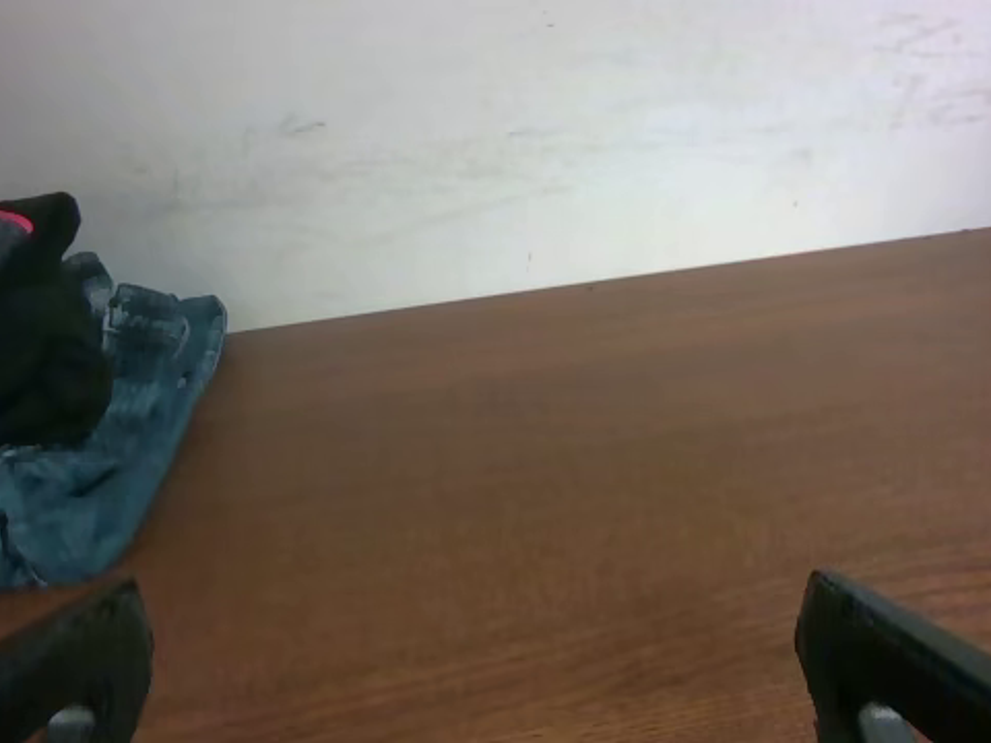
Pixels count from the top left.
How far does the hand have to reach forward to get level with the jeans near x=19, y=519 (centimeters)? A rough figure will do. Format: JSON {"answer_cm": 19}
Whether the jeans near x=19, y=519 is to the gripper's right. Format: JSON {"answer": false}
